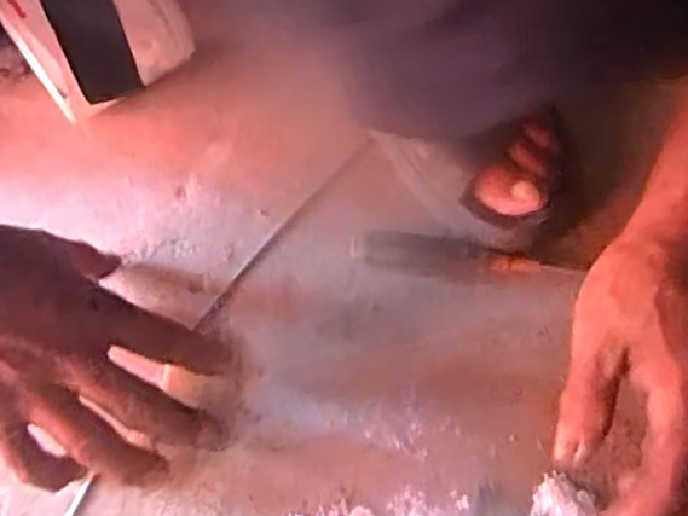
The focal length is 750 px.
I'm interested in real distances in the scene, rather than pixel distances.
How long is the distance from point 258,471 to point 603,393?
0.658 feet

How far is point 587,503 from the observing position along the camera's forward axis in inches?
16.65

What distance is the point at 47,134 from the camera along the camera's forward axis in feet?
1.835

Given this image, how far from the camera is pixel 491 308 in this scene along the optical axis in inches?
18.47

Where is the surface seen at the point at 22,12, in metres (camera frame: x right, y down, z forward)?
(-0.203, -0.159, 0.488)

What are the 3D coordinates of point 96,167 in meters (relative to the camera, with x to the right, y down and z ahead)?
(-0.169, -0.067, 0.543)

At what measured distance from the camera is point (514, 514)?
0.427 m

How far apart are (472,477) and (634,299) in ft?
0.503

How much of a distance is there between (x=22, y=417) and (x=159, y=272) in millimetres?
130

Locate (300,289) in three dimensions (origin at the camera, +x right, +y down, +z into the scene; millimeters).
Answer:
(-25, 16, 494)

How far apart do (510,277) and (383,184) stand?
4.25 inches

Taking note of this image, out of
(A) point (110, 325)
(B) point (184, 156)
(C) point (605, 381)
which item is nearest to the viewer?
(C) point (605, 381)

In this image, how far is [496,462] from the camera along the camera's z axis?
439mm

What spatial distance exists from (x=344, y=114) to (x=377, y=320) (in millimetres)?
149

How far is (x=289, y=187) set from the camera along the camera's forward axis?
0.521 metres

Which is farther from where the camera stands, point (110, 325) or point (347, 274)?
point (347, 274)

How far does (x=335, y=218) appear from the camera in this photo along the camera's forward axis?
20.10 inches

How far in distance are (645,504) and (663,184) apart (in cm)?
14.3

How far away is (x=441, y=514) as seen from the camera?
0.430 meters

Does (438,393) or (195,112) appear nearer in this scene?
(438,393)

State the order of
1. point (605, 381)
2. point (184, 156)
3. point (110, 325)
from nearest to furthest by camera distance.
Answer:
point (605, 381), point (110, 325), point (184, 156)

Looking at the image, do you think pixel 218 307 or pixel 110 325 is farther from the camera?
pixel 218 307

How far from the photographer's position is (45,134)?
56.0 centimetres
